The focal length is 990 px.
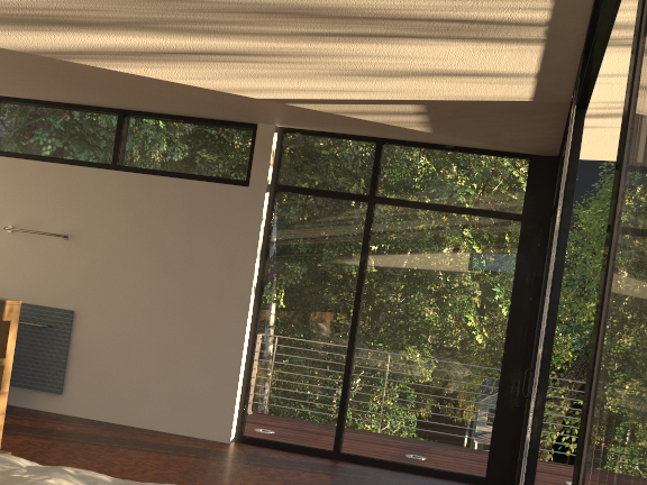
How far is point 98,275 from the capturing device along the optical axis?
25.9ft

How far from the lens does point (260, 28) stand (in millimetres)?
4081

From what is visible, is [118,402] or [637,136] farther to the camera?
[118,402]

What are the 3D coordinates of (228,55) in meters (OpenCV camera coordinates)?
(-0.42, -0.84, 4.49)

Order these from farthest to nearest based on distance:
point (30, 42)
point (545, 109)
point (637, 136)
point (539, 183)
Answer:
point (539, 183) > point (545, 109) > point (30, 42) > point (637, 136)

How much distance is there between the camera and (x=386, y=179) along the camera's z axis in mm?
7602

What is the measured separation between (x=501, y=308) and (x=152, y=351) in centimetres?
272

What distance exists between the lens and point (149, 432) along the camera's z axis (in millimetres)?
7563

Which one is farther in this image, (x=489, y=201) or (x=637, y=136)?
(x=489, y=201)

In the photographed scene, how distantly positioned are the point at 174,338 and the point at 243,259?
82 cm

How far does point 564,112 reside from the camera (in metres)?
5.82

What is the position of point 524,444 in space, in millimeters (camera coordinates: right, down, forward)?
(1197, 1205, 5877)

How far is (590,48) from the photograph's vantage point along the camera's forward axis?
438 cm

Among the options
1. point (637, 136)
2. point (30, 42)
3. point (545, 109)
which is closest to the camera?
point (637, 136)

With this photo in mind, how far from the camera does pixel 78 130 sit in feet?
26.6

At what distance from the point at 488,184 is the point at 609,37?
10.9 feet

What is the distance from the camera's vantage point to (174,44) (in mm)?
4297

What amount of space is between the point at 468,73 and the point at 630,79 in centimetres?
346

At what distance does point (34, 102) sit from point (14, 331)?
129 inches

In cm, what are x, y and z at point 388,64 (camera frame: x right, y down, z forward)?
(30, -83, 467)

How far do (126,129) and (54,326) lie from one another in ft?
5.49

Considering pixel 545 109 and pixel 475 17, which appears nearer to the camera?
pixel 475 17

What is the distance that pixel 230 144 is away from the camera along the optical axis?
7.85 metres
